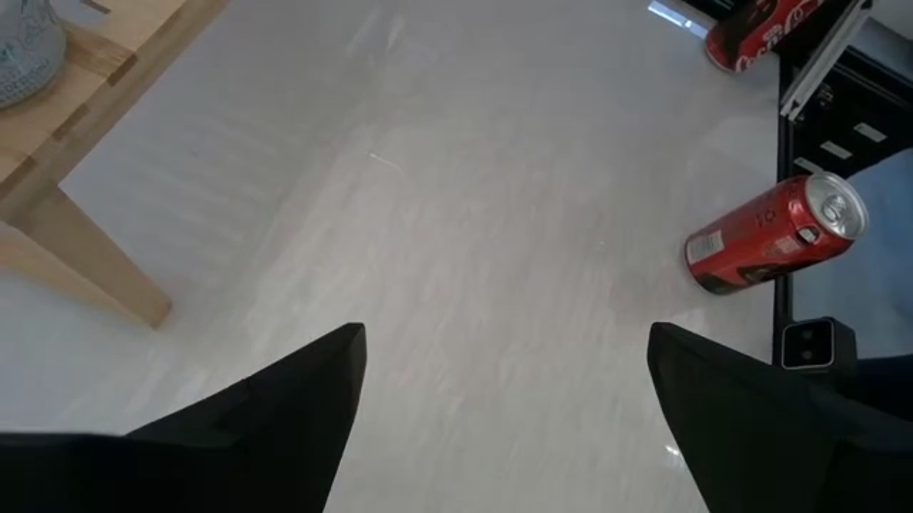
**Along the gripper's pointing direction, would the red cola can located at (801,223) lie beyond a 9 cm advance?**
Yep.

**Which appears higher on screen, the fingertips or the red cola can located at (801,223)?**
The red cola can located at (801,223).

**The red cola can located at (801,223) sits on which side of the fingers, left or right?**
Right.

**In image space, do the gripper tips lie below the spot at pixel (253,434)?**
Nope.

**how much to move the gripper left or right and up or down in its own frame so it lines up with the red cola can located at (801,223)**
22.9 cm right / 3.0 cm down.

